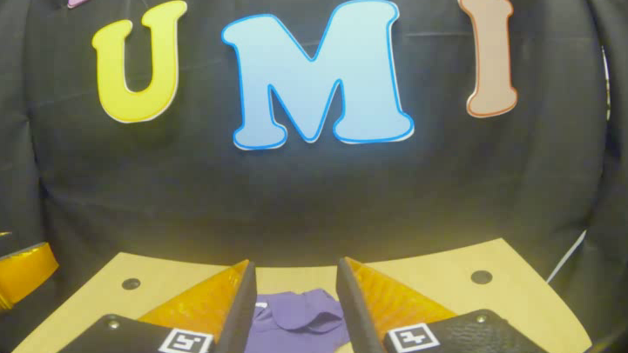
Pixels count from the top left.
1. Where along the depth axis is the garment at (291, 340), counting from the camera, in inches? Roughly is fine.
17 inches
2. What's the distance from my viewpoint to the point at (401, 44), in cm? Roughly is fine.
47 centimetres
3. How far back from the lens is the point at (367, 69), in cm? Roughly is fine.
48 centimetres
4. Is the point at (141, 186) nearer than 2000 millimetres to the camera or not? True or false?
true
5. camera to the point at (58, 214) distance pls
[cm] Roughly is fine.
64 centimetres
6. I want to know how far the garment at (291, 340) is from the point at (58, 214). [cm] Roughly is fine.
85 centimetres
